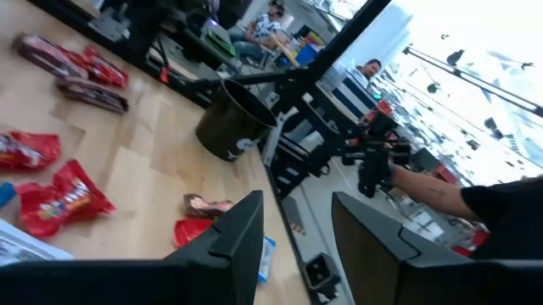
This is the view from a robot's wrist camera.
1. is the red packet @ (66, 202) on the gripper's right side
no
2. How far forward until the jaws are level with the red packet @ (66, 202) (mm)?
122 millimetres
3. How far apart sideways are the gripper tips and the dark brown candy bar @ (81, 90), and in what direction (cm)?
left by 27.6 centimetres
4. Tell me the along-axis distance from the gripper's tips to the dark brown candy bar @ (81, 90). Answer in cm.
28.6 centimetres
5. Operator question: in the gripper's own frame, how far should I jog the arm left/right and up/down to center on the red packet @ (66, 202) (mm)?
left by 200 millimetres, down by 70 millimetres
